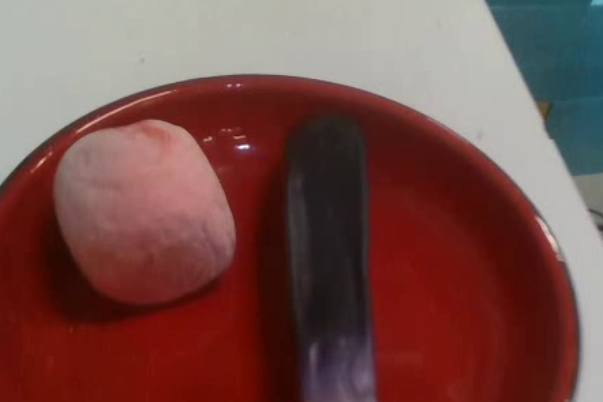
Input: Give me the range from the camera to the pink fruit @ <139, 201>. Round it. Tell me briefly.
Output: Along the camera's viewing axis, the pink fruit @ <139, 201> is 32 cm out.
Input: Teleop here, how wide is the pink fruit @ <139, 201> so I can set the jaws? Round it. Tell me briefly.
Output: To fit around the pink fruit @ <139, 201>, the fingers should spread 6 cm.
